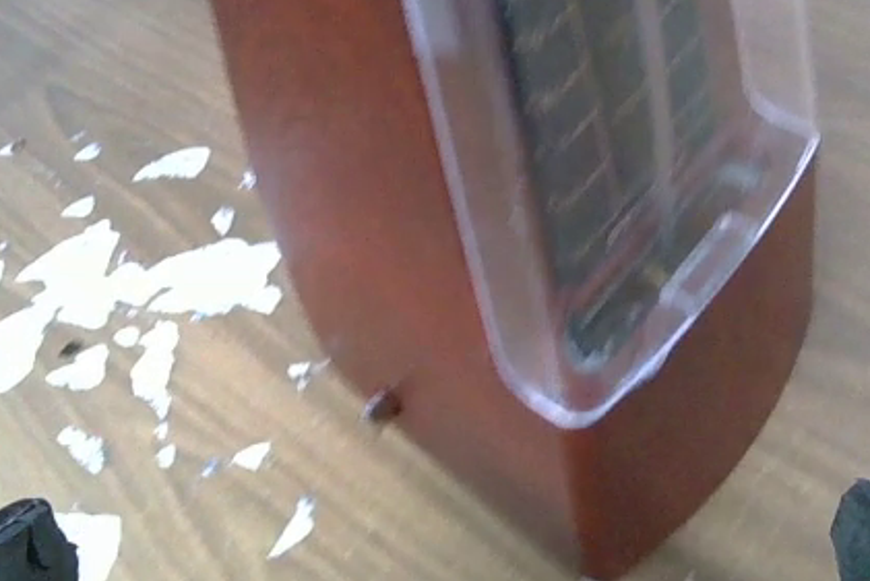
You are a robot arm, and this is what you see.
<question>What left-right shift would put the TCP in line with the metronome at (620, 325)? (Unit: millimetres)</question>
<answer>right 28 mm</answer>
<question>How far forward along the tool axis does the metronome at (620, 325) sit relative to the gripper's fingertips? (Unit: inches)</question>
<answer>approximately 1.8 in</answer>
